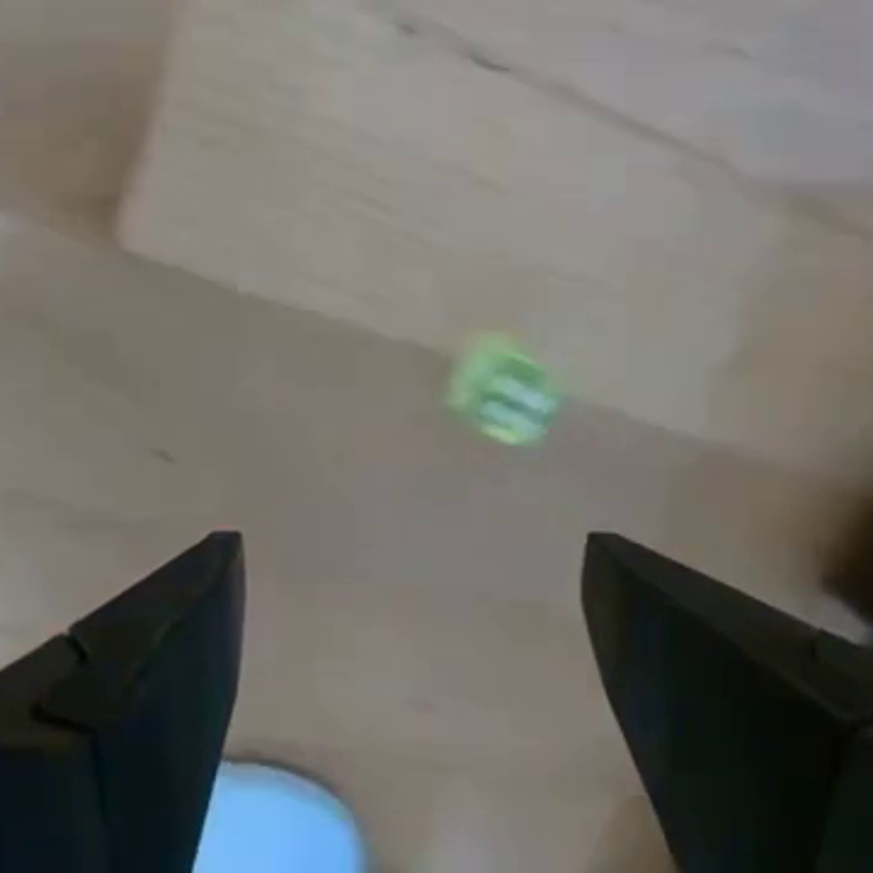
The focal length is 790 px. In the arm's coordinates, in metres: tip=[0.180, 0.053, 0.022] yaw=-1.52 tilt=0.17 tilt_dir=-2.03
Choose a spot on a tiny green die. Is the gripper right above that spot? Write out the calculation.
Tiny green die: pixel (503, 391)
Where the gripper would land: (371, 433)
Gap right in the image ≈ 0.025 m
Gap up in the image ≈ 0.007 m
Image right, in the arm's axes = (cos(yaw), sin(yaw)) = (cos(-1.52), sin(-1.52)) = (0.051, -0.999)
Image up, in the arm's axes = (-sin(yaw), cos(yaw)) = (0.999, 0.051)
Move = gap right × image right + gap up × image up = 0.025 × (0.051, -0.999) + 0.007 × (0.999, 0.051) = (0.008, -0.025) m
Target = tip + move = (0.180, 0.053) + (0.008, -0.025) = (0.188, 0.028) m
Length of the move = √(0.008² + (-0.025)²) = 0.026 m
Lined up (within 0.02 m)? 0.026 ≥ 0.02, so no
